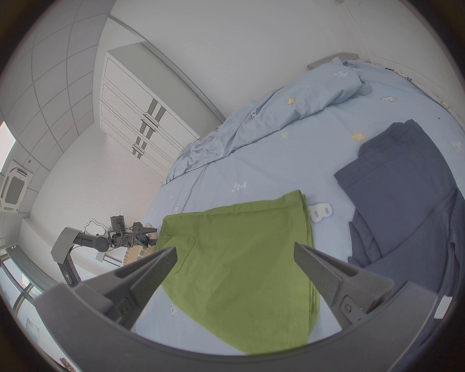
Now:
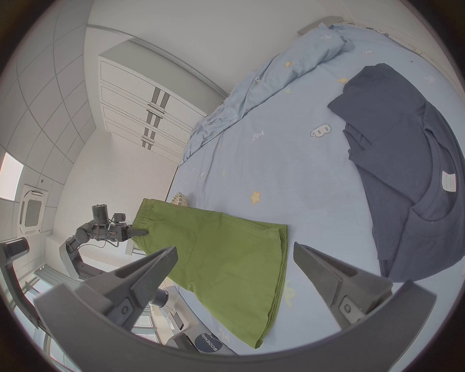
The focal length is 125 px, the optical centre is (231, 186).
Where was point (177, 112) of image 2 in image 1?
[170, 129]
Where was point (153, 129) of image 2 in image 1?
[145, 139]
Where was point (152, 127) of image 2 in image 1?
[144, 138]
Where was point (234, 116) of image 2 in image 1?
[221, 150]
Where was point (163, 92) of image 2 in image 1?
[159, 105]
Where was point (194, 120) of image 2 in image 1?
[186, 140]
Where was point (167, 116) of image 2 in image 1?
[160, 130]
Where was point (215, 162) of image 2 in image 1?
[190, 201]
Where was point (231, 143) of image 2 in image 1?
[210, 185]
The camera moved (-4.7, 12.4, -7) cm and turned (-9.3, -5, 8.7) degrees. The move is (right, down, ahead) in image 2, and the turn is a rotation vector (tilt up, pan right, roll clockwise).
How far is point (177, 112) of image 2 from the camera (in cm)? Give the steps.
Same point in image 1: (170, 129)
Lens distortion: too large to triangulate
Depth by eye ≈ 129.5 cm
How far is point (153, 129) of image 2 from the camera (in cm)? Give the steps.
Same point in image 1: (145, 139)
Lens distortion: too large to triangulate
Depth by eye ≈ 160.1 cm
